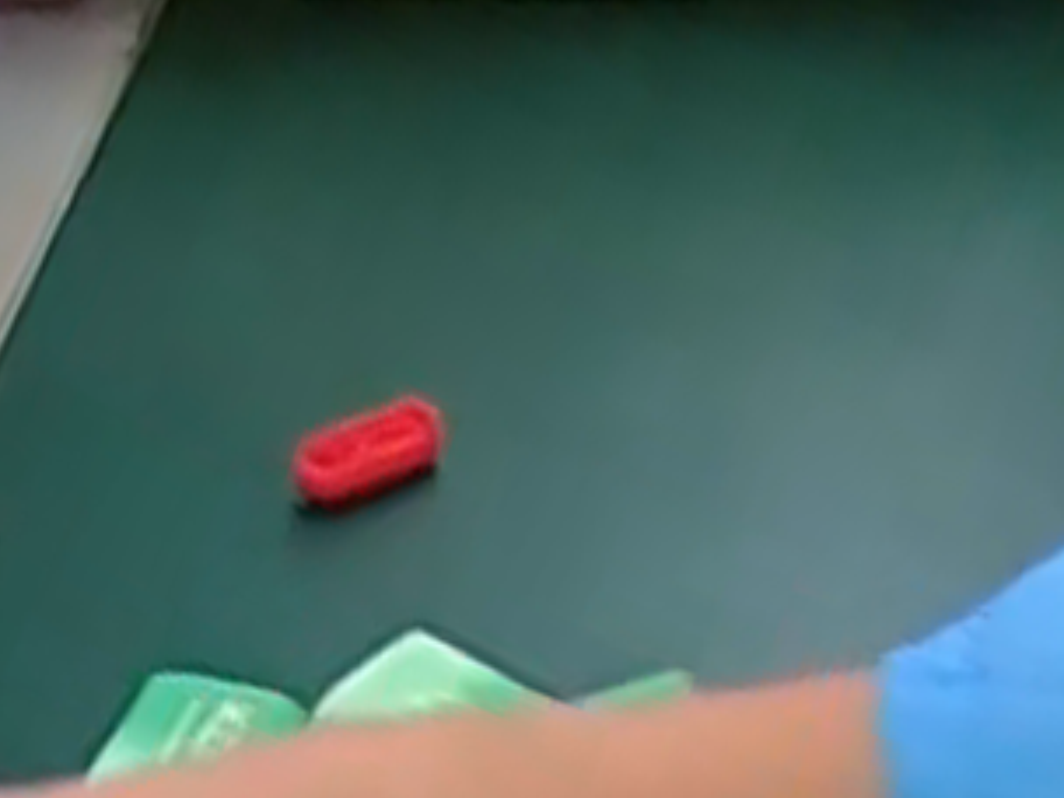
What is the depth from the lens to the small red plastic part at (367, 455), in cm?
59.4
